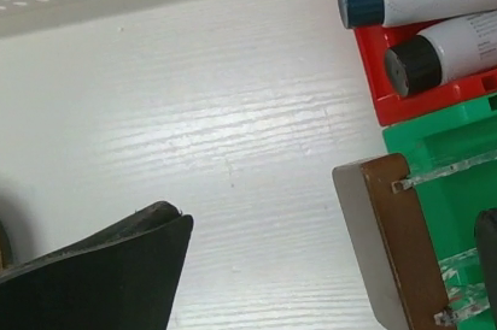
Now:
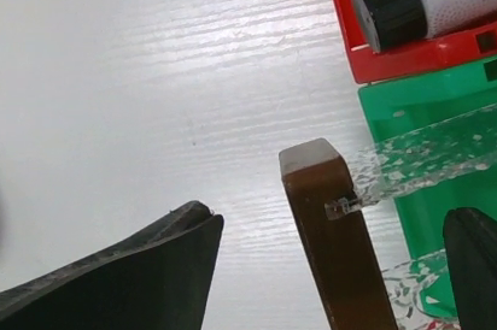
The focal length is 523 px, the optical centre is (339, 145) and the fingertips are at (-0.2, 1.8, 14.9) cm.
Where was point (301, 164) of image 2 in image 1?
[371, 158]
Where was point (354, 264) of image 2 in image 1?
[413, 228]
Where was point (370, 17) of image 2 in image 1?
[402, 68]
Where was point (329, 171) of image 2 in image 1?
[392, 161]
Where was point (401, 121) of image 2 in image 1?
[421, 150]
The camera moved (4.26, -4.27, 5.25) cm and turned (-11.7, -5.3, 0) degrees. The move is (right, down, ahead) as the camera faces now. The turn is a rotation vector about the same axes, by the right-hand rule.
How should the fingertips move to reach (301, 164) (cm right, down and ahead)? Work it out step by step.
Match in image 1: (371, 158)
Lens distortion: small
Corrected for the turn = (371, 158) rotated by (11.7, 5.3, 0) degrees = (421, 50)
Disparity in x = 421 - 301 = 120 px
Pixels from centre = 421 - 339 = 82 px
Depth = (focal length × move right - pixels from centre × move ahead) / disparity = (523 × 4.26 - 82 × 5.25) / 120 = (2227.98 - 430.5) / 120 = 1797.48 / 120 = 15.0 cm
Right of the camera = (x - centre x) × depth / focal length = (301 - 339) × 15.0 / 523 = -1.1 cm
Down from the camera = (y - centre y) × depth / focal length = (164 - 145) × 15.0 / 523 = 0.5 cm
From the fingertips = (right, down, depth) - fingertips = (-1.1, 0.5, 15.0) - (-0.2, 1.8, 14.9) = (-0.9, -1.3, 0.1) cm
Between the fingers? maybe
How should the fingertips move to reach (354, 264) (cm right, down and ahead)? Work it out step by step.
Match in image 1: (413, 228)
Lens distortion: small
Corrected for the turn = (413, 228) rotated by (11.7, 5.3, 0) degrees = (462, 121)
Disparity in y = 121 - 264 = -143 px
Pixels from centre = 121 - 145 = -24 px
Depth = (focal length × move down - pixels from centre × move ahead) / disparity = (523 × (-4.27) - (-24) × 5.25) / (-143) = (-2233.21 - (-126)) / (-143) = -2107.21 / (-143) = 14.7 cm
Right of the camera = (x - centre x) × depth / focal length = (354 - 339) × 14.7 / 523 = 0.4 cm
Down from the camera = (y - centre y) × depth / focal length = (264 - 145) × 14.7 / 523 = 3.3 cm
From the fingertips = (right, down, depth) - fingertips = (0.4, 3.3, 14.7) - (-0.2, 1.8, 14.9) = (0.6, 1.5, -0.2) cm
Between the fingers? yes
